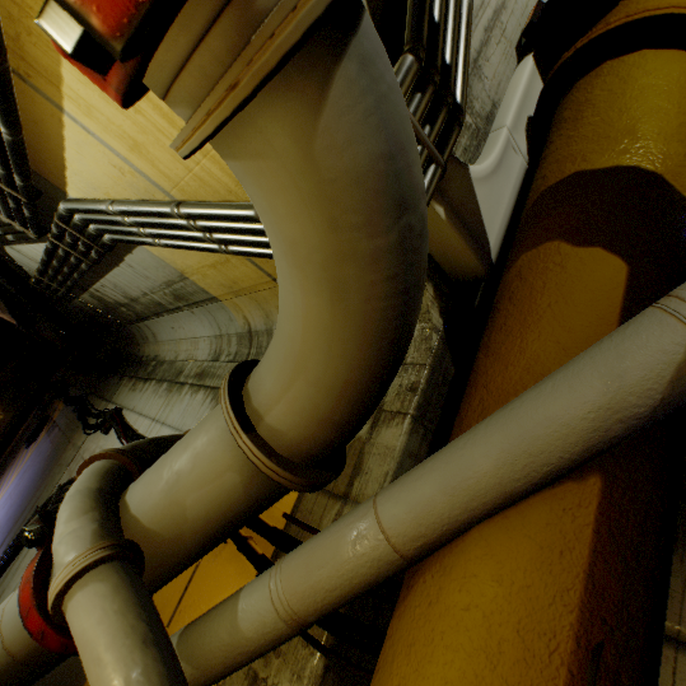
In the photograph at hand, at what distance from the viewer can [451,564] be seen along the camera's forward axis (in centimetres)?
119

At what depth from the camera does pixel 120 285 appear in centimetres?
466

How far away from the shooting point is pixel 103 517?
1727mm

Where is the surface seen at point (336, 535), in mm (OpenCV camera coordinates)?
(-20, 646, 1352)

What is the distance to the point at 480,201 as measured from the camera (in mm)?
2059

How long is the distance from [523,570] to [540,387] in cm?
49

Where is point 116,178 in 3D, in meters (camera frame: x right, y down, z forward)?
(-1.38, -1.00, 2.54)

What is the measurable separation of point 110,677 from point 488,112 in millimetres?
3004

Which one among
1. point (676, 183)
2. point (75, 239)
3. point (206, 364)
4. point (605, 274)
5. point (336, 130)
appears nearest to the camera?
point (336, 130)

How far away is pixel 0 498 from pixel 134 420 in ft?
20.6

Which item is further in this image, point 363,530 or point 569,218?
point 569,218

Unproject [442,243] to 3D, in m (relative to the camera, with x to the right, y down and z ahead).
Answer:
(0.49, -0.48, 2.00)

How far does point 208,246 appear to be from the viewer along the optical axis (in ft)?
8.54

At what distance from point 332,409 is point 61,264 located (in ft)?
14.2

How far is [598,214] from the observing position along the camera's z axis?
5.02 feet

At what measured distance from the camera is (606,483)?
1119 millimetres

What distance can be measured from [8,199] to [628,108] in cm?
403

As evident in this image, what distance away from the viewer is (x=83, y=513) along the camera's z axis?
1.72 metres

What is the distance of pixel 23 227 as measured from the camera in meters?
3.68

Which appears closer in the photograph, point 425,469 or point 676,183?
point 425,469

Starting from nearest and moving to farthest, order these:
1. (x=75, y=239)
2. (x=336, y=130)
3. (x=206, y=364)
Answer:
(x=336, y=130) → (x=75, y=239) → (x=206, y=364)

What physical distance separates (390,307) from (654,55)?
182 cm

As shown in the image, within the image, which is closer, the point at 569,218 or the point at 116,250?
the point at 569,218
